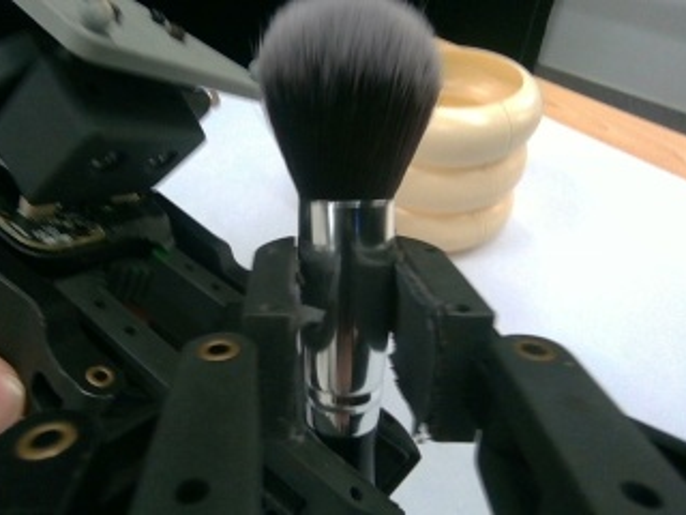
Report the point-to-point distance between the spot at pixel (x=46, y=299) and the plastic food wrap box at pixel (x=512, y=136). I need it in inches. No plastic food wrap box in view, so I can't say.
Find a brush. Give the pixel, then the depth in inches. (x=346, y=202), 3.2 inches
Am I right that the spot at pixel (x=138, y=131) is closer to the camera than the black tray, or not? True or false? There isn't a black tray in this view.
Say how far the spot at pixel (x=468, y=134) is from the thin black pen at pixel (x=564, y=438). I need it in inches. I can't spot any thin black pen.
